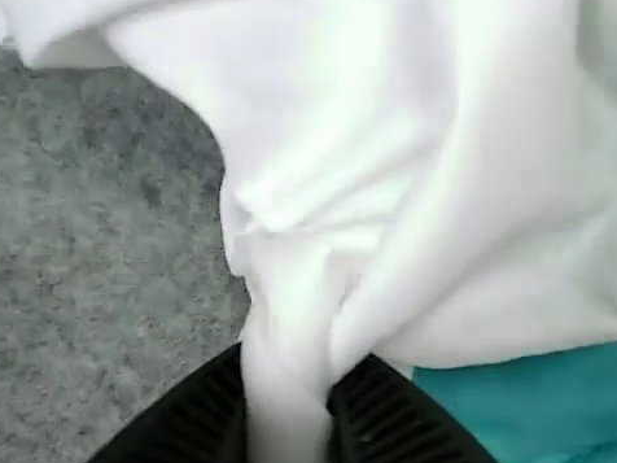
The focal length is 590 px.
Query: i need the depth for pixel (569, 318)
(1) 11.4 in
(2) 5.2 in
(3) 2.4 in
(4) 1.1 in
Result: (2) 5.2 in
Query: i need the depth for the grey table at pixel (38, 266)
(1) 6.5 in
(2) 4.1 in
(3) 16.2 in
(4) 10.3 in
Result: (1) 6.5 in
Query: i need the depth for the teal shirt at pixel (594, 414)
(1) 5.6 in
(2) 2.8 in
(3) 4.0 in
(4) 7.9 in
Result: (1) 5.6 in
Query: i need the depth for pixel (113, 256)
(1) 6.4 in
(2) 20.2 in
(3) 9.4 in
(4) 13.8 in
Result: (1) 6.4 in
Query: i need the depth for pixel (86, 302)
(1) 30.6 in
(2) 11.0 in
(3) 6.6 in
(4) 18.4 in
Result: (3) 6.6 in
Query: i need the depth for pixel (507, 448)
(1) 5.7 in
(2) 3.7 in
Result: (1) 5.7 in
